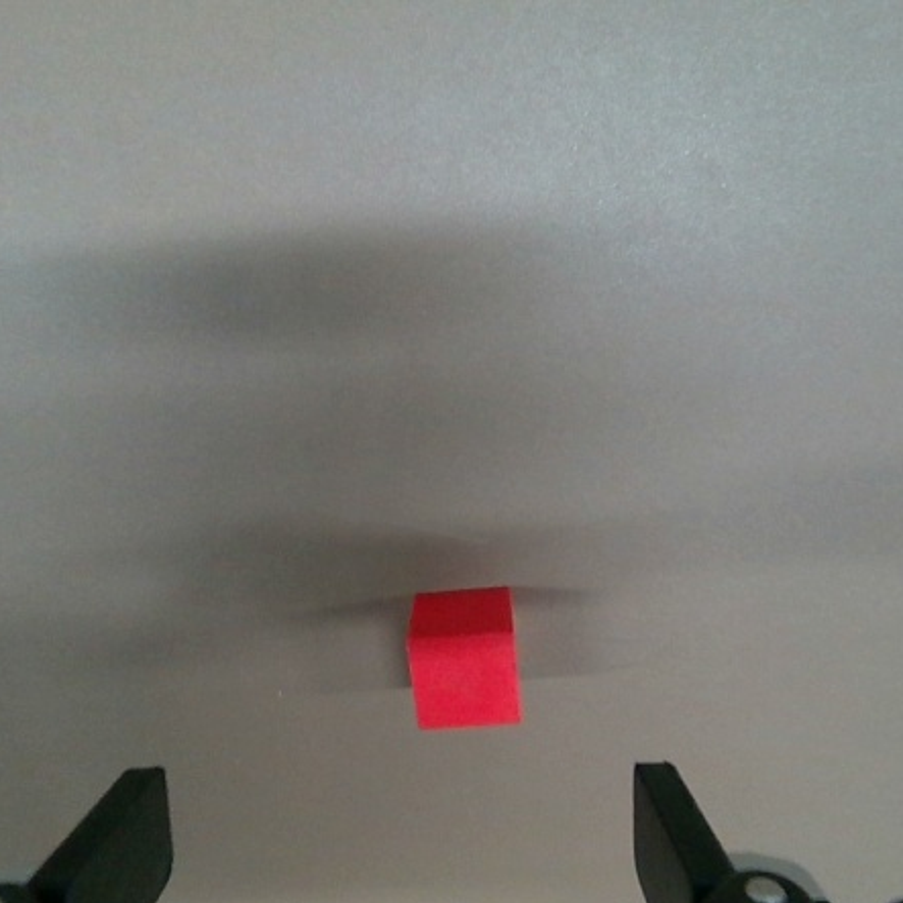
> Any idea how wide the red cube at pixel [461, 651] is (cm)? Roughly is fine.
~3 cm
